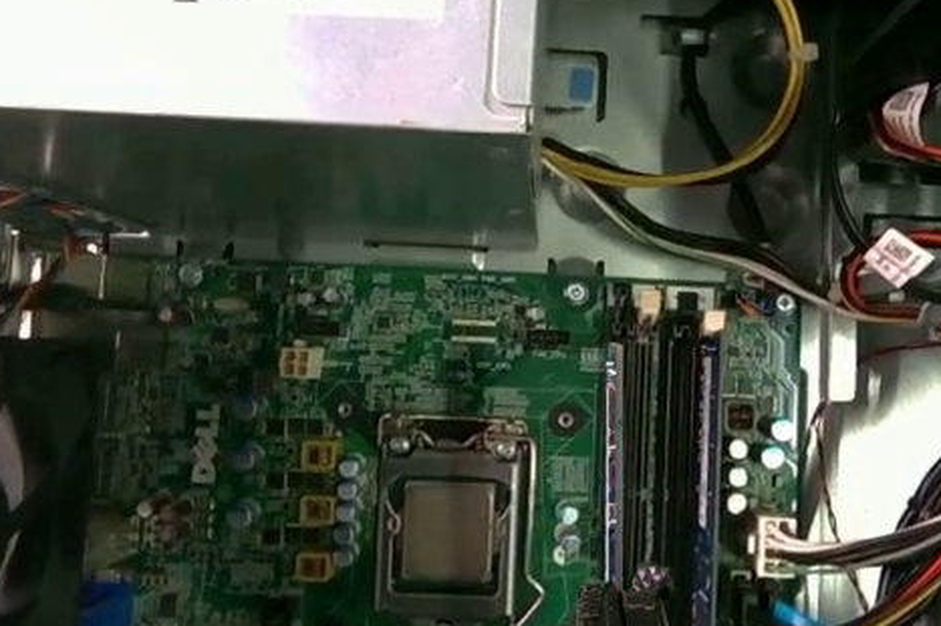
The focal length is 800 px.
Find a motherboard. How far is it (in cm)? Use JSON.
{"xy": [369, 470], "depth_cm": 26.9}
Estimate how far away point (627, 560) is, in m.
0.268
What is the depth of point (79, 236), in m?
0.240
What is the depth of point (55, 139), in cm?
15.4
